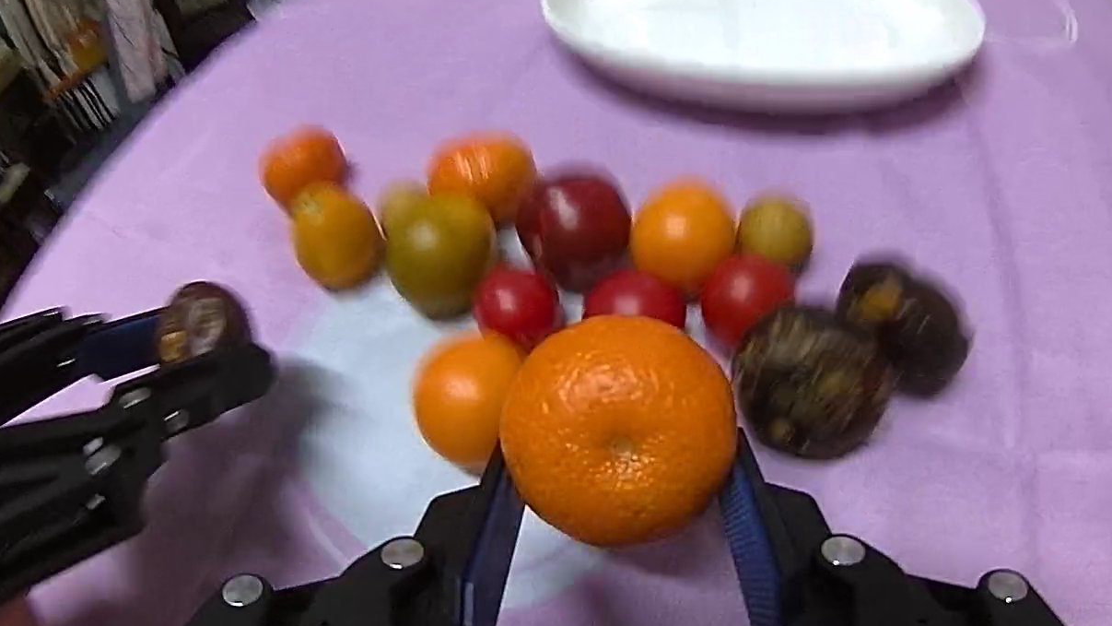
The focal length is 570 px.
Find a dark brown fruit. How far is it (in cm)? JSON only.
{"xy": [814, 383], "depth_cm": 13.0}
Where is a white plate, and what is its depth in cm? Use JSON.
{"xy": [717, 9], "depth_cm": 31.1}
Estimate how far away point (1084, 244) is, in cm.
17.2
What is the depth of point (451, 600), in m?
0.069
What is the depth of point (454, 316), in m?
0.193
